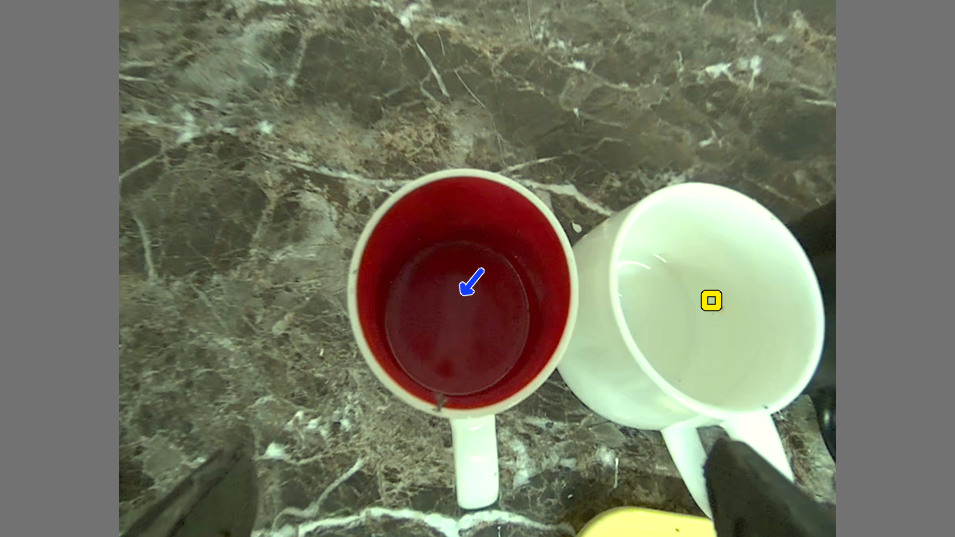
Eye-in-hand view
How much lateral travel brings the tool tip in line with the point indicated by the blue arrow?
0.8 cm left
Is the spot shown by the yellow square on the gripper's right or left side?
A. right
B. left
A. right
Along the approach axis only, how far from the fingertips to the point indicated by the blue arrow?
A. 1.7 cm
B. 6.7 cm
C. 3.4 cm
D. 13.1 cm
D. 13.1 cm
